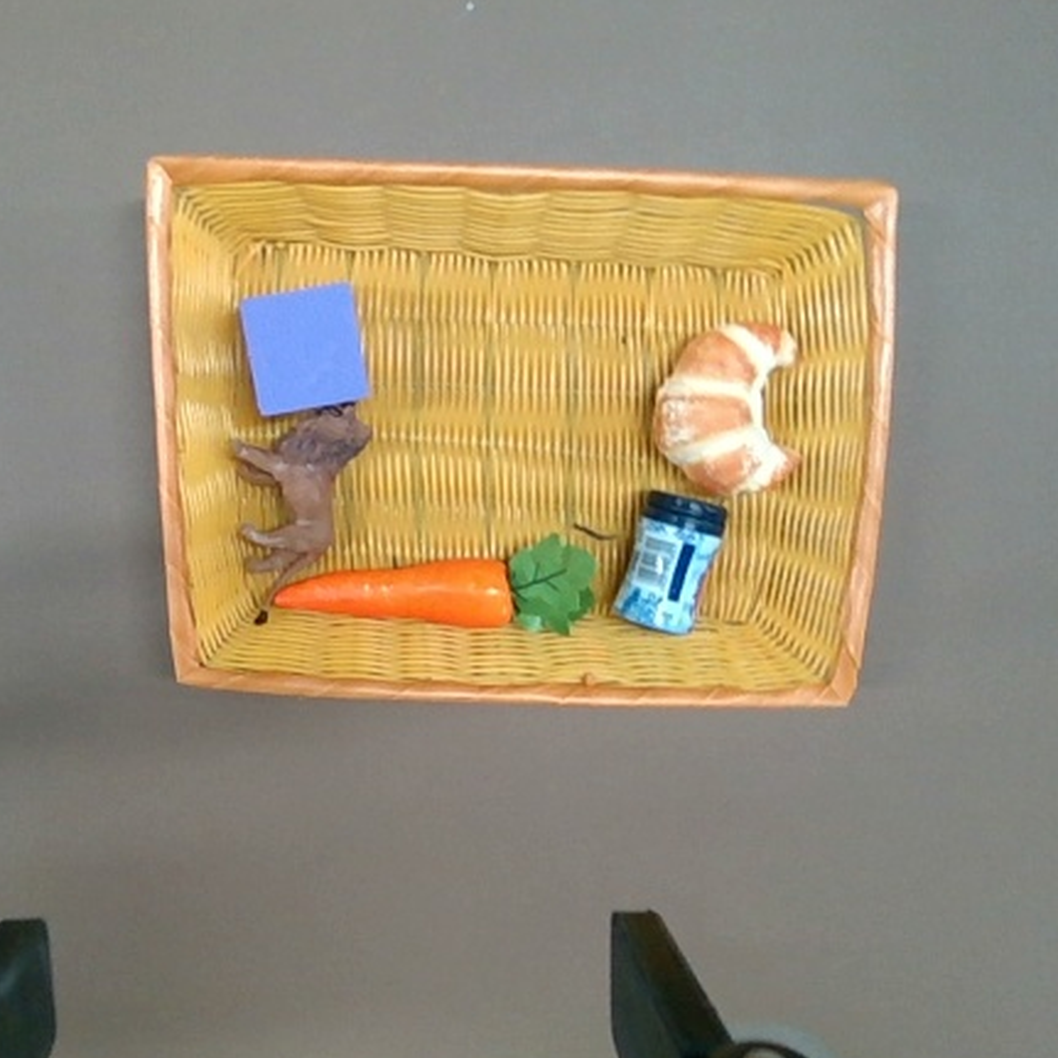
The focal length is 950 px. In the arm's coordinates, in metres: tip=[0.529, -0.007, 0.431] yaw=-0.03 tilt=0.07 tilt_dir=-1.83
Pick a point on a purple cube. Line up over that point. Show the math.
Purple cube: pixel (305, 349)
Where the gripper would land: (385, 551)
Gap right in the picture: about -0.040 m
Gap up in the picture: about 0.117 m
Picture right, in the arm's axes = (cos(yaw), sin(yaw)) = (cos(-0.03), sin(-0.03)) = (1.000, -0.030)
Picture up, in the arm's axes = (-sin(yaw), cos(yaw)) = (0.030, 1.000)
Move = gap right * picture right + gap up * picture up = -0.040 * (1.000, -0.030) + 0.117 * (0.030, 1.000) = (-0.036, 0.118) m
Goal = tip + move = (0.529, -0.007) + (-0.036, 0.118) = (0.493, 0.111) m
Length of the move = sqrt((-0.036)^2 + 0.118^2) = 0.123 m
Lined up before the move (within 0.02 m)? 0.123 >= 0.02, so no
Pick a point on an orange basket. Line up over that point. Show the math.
Orange basket: pixel (529, 180)
Where the gripper would land: (385, 551)
Gap right in the picture: about 0.076 m
Gap up in the picture: about 0.199 m
Picture right, in the arm's axes = (cos(yaw), sin(yaw)) = (cos(-0.03), sin(-0.03)) = (1.000, -0.030)
Picture up, in the arm's axes = (-sin(yaw), cos(yaw)) = (0.030, 1.000)
Move = gap right * picture right + gap up * picture up = 0.076 * (1.000, -0.030) + 0.199 * (0.030, 1.000) = (0.082, 0.197) m
Goal = tip + move = (0.529, -0.007) + (0.082, 0.197) = (0.611, 0.190) m
Length of the move = sqrt(0.082^2 + 0.197^2) = 0.213 m
Lined up before the move (within 0.02 m)? 0.213 >= 0.02, so no
